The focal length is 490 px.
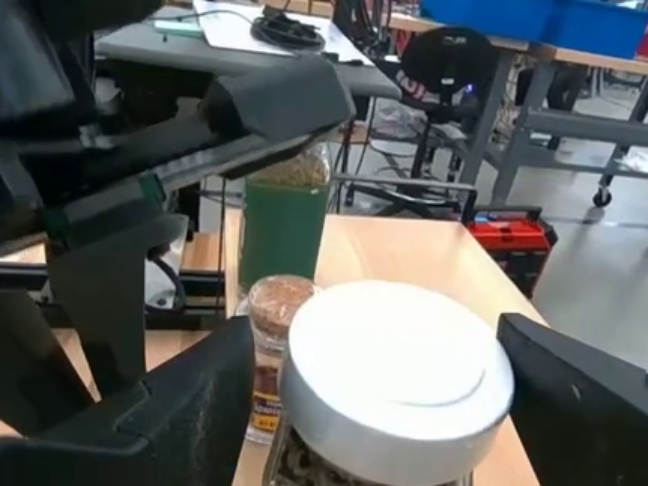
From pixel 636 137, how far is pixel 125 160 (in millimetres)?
3089

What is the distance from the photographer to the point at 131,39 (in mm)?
728

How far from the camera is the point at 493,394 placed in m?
0.088

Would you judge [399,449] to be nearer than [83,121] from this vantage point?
Yes

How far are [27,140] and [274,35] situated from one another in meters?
0.838

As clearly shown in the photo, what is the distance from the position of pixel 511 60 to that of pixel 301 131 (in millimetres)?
2493

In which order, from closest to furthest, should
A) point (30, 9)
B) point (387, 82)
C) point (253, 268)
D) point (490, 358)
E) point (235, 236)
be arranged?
point (30, 9) → point (490, 358) → point (253, 268) → point (235, 236) → point (387, 82)

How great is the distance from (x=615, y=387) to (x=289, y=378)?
0.176 ft

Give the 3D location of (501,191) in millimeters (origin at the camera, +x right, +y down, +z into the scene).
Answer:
(965, -278, 2648)

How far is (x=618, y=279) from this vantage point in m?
2.504

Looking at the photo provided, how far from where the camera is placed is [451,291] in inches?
12.49

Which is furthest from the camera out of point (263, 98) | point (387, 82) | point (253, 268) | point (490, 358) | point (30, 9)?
point (387, 82)

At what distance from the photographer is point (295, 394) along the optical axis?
3.49 inches

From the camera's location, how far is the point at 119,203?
0.112m

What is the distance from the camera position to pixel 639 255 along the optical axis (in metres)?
2.806

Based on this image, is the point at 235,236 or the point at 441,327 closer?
the point at 441,327

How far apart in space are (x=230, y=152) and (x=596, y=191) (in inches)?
158.33

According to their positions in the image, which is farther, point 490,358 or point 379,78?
point 379,78

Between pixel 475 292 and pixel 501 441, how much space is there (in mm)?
123

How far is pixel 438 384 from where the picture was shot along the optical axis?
8.8 centimetres

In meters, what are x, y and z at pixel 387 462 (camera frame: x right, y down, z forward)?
(0.011, 0.037, 0.081)

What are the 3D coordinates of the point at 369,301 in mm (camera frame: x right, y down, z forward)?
(10, 13, 105)

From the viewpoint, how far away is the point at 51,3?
69 mm
